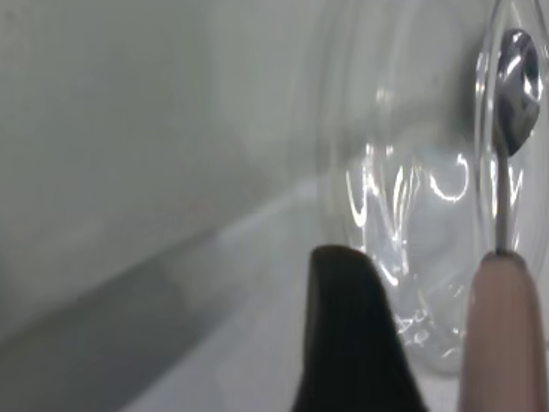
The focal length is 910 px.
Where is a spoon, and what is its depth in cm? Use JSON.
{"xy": [519, 87], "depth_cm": 21.7}
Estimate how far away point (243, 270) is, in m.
0.139
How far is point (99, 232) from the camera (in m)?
0.115
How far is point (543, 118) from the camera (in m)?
0.232
